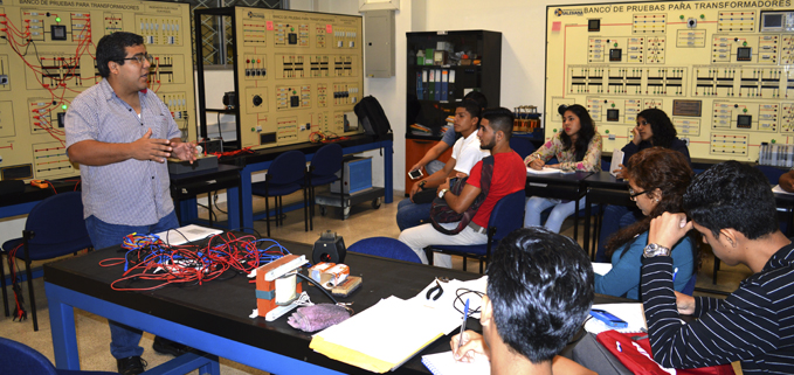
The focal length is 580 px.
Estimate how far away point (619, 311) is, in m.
1.80
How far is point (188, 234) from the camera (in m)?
2.61
